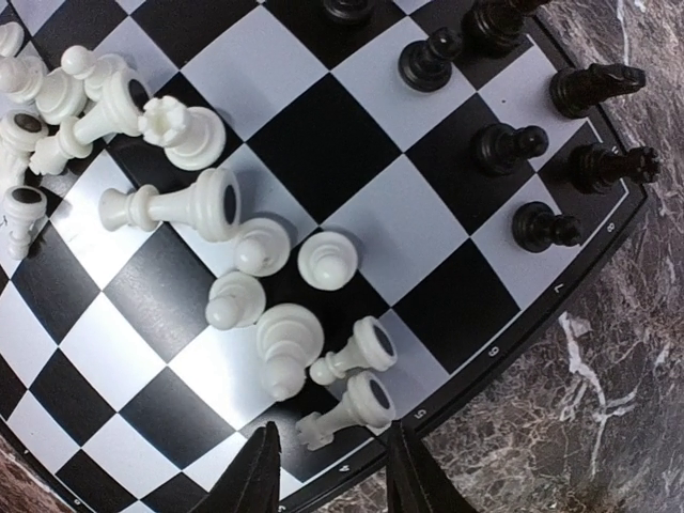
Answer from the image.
Operator: Find the depth of point (424, 18).
(A) 0.204 m (B) 0.094 m
Robot: B
Operator: Of point (156, 140) and point (126, 464), which is a longer way from the camera?
(A) point (156, 140) (B) point (126, 464)
Robot: B
Operator: Distance of point (158, 155) from the lens?
(A) 0.096 m (B) 0.156 m
Robot: A
